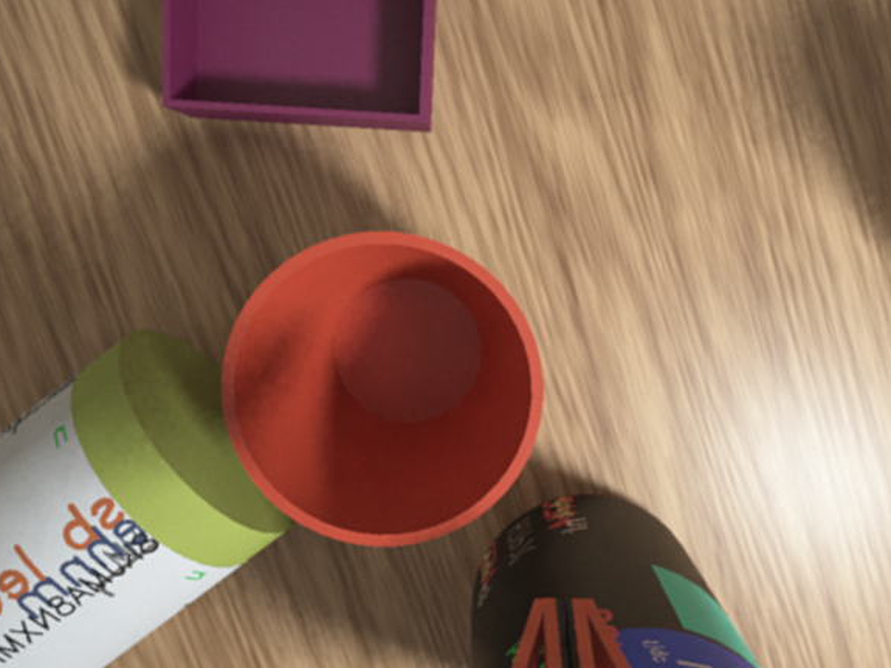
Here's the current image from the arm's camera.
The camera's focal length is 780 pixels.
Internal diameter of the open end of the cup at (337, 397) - 6.9 centimeters
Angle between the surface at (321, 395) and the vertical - 14°
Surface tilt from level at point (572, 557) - 90°
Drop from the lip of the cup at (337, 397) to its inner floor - 6.2 centimeters
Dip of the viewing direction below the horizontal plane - 82°
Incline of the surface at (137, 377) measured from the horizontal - 90°
